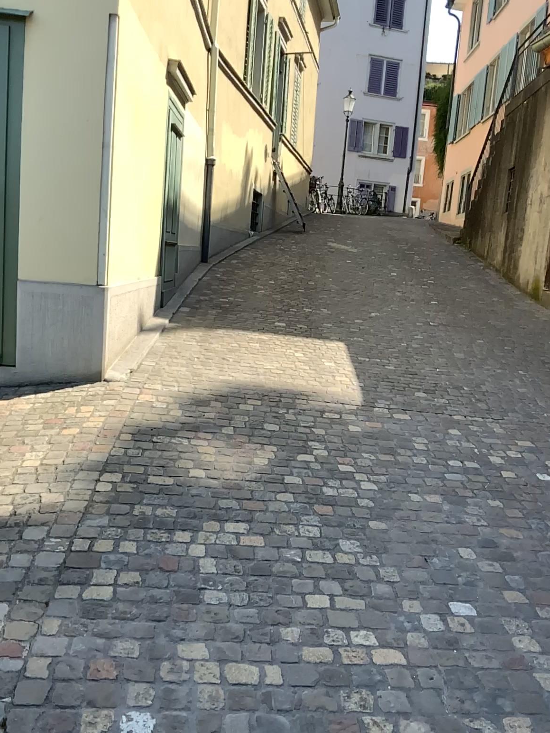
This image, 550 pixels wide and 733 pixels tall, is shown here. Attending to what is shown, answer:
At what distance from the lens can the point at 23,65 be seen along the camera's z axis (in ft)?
15.1

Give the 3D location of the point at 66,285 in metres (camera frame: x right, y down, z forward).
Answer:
(-1.33, -0.51, 4.84)

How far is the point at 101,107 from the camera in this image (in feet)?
15.7

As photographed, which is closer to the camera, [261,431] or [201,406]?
[261,431]

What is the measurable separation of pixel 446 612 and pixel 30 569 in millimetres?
1524

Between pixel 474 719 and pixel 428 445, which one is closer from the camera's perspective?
pixel 474 719

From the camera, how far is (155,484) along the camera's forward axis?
3.54 m

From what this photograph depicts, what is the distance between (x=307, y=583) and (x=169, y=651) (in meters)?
0.66

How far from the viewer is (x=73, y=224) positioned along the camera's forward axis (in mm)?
4796

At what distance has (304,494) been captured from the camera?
360cm

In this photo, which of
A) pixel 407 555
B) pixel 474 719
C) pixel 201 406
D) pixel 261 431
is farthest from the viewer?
pixel 201 406

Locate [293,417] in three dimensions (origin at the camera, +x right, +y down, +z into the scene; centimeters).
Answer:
(12, 31, 467)

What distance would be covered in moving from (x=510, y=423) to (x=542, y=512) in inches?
53.6

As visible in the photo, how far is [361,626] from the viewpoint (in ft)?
8.55

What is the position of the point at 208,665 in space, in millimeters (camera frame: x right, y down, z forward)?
(-206, 927, 2327)

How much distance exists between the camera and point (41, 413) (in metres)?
4.37

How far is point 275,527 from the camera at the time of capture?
3250 millimetres

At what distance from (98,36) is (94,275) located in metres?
1.46

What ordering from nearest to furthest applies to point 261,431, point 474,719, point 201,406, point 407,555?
point 474,719 < point 407,555 < point 261,431 < point 201,406

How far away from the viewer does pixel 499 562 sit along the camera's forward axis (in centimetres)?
314

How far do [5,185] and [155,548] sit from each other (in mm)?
2781

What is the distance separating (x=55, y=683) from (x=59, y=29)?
3901 mm

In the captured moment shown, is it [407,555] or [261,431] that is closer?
[407,555]
